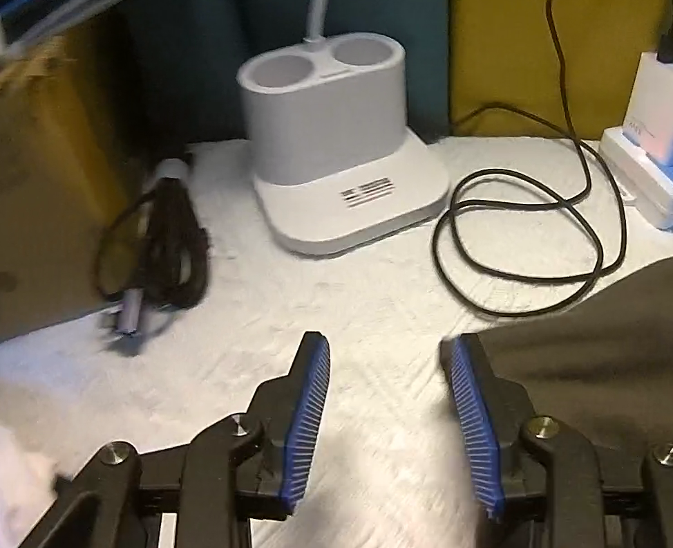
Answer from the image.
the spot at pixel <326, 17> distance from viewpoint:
8 in
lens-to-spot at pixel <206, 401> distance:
7 in
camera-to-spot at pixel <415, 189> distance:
9 in
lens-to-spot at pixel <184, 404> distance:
7 in
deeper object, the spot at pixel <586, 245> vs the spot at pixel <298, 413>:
the spot at pixel <586, 245>
